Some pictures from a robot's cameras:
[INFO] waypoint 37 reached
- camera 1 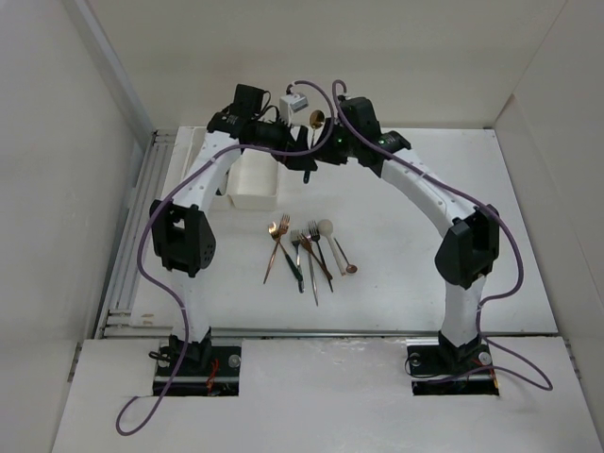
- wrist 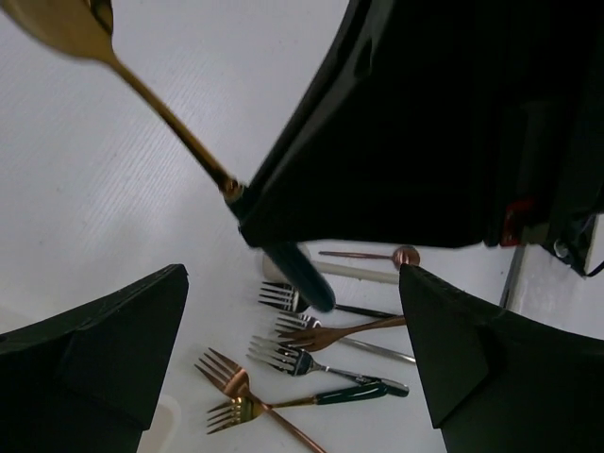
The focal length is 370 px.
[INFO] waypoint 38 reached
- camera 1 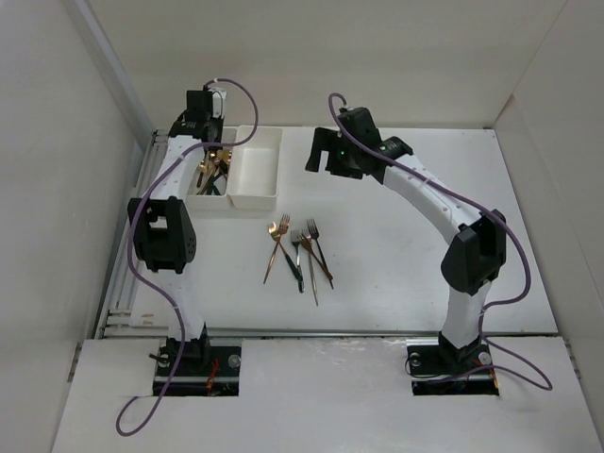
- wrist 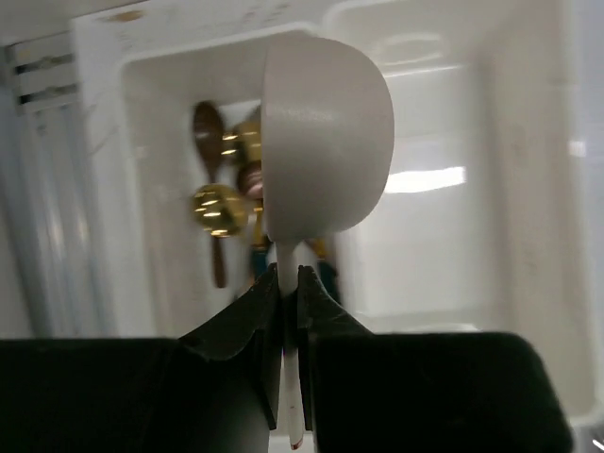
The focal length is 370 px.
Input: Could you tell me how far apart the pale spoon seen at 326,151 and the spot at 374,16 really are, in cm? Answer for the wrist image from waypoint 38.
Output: Somewhere around 17.3 centimeters.
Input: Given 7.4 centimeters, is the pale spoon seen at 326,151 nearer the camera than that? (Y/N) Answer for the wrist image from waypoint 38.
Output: N
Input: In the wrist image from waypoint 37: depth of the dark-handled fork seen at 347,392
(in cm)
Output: Estimated at 37.5 centimeters.
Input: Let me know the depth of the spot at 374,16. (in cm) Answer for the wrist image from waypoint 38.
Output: Roughly 22.6 centimeters from the viewpoint.
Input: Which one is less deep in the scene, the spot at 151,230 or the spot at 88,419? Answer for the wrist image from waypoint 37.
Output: The spot at 88,419.
